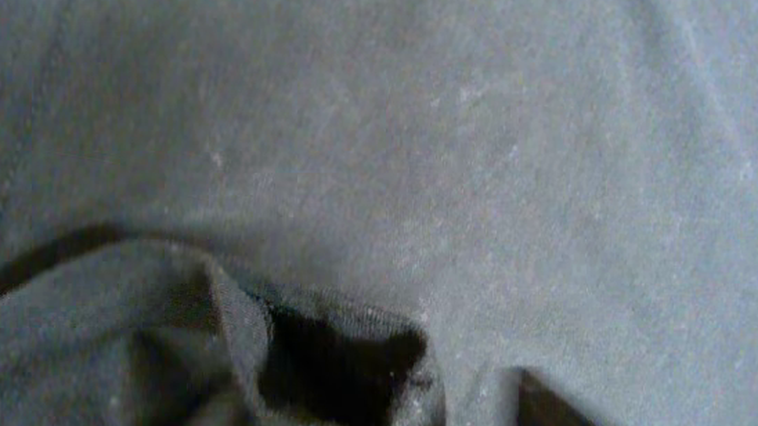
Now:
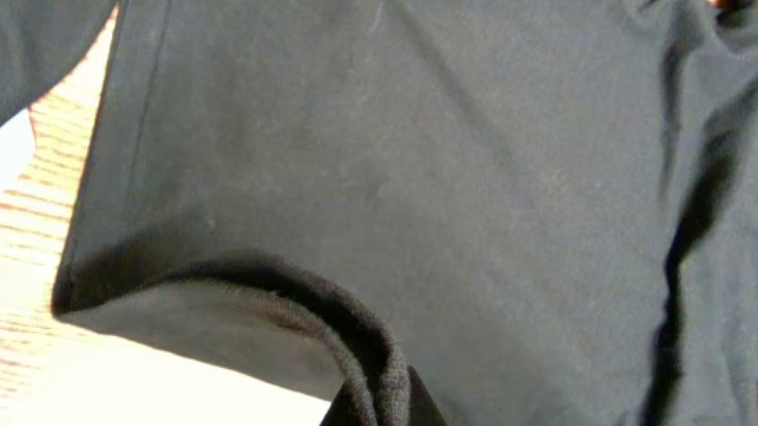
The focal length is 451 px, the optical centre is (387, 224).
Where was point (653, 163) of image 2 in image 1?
out of view
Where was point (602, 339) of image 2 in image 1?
[740, 413]
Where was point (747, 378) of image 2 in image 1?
out of view
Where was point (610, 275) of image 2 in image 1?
out of view
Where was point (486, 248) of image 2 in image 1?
[635, 269]
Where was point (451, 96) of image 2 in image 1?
[630, 20]
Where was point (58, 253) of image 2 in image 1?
out of view
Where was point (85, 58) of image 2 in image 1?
out of view
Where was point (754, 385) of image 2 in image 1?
out of view
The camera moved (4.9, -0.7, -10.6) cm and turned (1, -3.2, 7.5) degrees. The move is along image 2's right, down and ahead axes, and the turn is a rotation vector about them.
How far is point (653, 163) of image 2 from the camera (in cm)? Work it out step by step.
Same point in image 1: out of view, so can't triangulate
Estimated depth ≈ 32.2 cm
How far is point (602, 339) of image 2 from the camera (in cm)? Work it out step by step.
Same point in image 1: (740, 413)
Lens distortion: small
With the camera's turn undone = (740, 413) rotated by (-1, 3.2, -7.5) degrees = (809, 380)
Disparity in x = 809 - 602 = 207 px
Pixels from centre = 809 - 387 = 422 px
Depth = (focal length · move right - pixels from centre · move ahead) / disparity = (451 · 4.9 - 422 · (-10.6)) / 207 = (2209.9 - (-4473.2)) / 207 = 6683.1 / 207 = 32.3 cm
